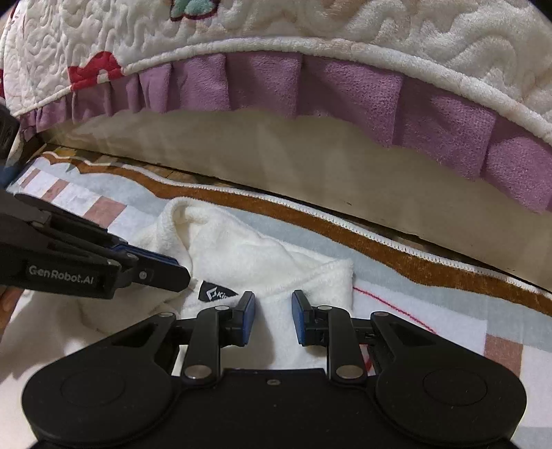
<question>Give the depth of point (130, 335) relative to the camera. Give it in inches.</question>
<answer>2.8 inches</answer>
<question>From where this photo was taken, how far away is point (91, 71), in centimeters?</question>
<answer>19.6 centimeters</answer>
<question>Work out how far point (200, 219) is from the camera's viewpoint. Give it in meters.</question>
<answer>0.204 meters</answer>
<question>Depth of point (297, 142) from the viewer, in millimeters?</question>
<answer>181 millimeters</answer>
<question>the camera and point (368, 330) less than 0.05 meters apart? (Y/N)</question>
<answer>N</answer>
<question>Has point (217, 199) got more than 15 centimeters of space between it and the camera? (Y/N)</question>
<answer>Y</answer>
